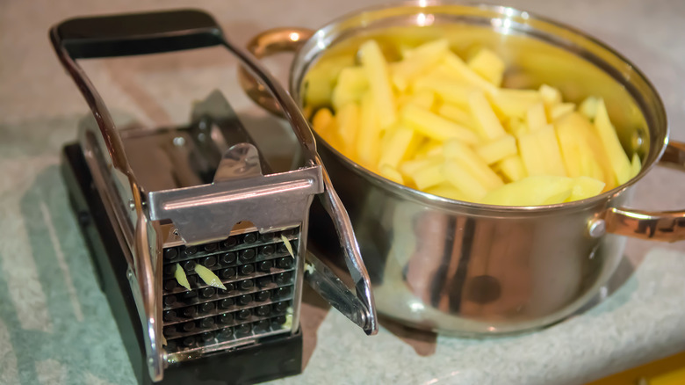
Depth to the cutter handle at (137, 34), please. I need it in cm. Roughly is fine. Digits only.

57

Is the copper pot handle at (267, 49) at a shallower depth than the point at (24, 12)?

yes

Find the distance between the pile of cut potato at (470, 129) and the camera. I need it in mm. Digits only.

623

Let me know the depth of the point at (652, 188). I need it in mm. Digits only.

713

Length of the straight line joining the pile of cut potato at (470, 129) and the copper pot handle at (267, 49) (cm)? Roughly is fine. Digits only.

14

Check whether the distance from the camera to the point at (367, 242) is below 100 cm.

yes

